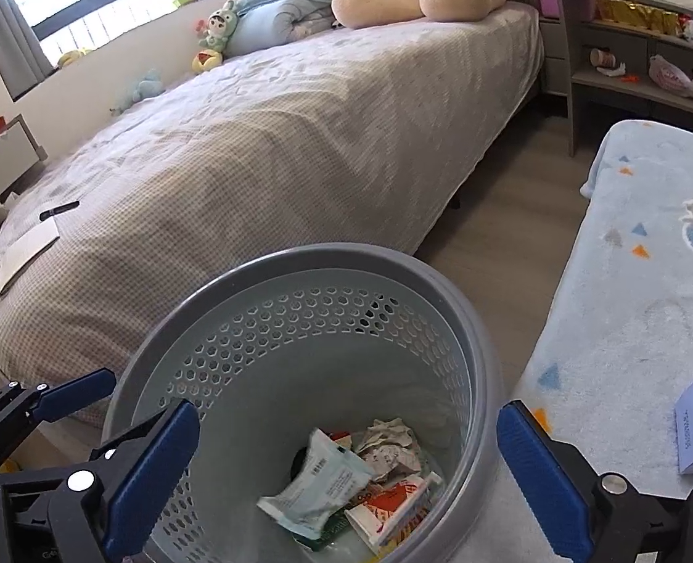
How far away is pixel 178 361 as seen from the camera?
29.0 centimetres

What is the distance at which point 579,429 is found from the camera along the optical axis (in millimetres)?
164

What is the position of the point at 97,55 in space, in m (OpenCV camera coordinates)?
(-1.188, -1.101, 1.281)

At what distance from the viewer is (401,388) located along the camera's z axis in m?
0.347

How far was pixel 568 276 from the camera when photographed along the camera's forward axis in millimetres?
241

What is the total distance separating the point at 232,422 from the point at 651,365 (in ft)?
1.158

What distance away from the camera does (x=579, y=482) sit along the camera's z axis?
0.219ft

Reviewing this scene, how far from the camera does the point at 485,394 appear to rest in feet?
0.545

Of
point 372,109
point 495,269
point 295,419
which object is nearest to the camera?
point 295,419

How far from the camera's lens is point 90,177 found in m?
0.597

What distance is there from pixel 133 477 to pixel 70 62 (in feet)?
6.723

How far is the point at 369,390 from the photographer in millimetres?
376

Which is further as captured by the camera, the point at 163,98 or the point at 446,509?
the point at 163,98

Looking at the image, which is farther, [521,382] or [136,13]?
[136,13]

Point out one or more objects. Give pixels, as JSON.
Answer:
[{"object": "blue blanket", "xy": [688, 285]}]

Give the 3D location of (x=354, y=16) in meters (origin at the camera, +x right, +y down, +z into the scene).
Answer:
(0.026, -0.907, 1.064)

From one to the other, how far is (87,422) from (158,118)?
74.9 centimetres

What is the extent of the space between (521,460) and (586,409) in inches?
4.57
